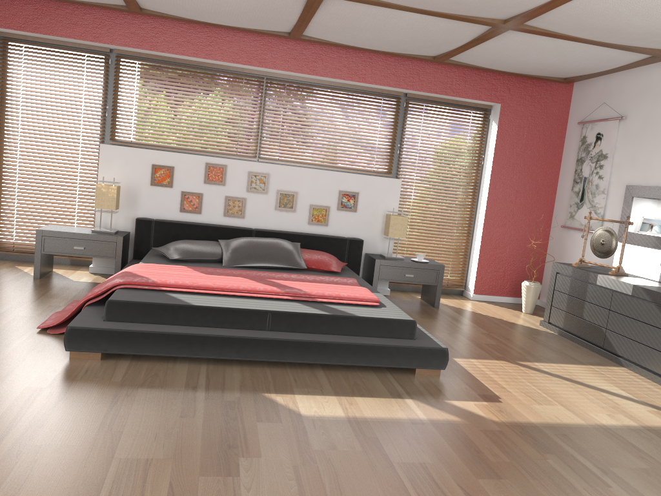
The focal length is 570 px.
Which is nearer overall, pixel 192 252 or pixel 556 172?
pixel 192 252

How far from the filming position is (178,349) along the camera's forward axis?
3161 mm

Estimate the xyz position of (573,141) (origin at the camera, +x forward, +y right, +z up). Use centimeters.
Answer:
(604, 256, 112)

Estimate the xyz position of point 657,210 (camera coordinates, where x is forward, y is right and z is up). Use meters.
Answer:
(5.13, 2.93, 0.34)

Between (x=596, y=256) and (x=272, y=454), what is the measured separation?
4324mm

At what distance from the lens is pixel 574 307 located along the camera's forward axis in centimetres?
488

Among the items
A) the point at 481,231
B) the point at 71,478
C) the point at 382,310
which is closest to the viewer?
the point at 71,478

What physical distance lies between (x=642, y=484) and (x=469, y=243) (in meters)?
4.07

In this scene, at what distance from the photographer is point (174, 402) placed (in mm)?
2684

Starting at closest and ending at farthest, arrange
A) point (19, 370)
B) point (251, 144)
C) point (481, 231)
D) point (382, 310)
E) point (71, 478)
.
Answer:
point (71, 478) < point (19, 370) < point (382, 310) < point (251, 144) < point (481, 231)

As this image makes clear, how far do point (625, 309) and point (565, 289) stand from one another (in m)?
0.77

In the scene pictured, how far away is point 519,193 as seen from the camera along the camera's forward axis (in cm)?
617

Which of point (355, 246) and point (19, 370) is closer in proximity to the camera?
point (19, 370)

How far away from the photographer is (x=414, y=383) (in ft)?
11.0

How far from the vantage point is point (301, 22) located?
471 centimetres

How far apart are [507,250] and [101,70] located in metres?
4.51

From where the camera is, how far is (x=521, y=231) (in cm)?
624

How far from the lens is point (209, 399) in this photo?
2768 mm

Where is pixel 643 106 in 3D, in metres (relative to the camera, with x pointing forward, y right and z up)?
(5.06, 2.77, 1.25)

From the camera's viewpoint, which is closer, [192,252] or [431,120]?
[192,252]

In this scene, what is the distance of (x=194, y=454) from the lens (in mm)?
2229

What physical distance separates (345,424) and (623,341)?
105 inches

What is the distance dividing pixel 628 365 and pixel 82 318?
371cm
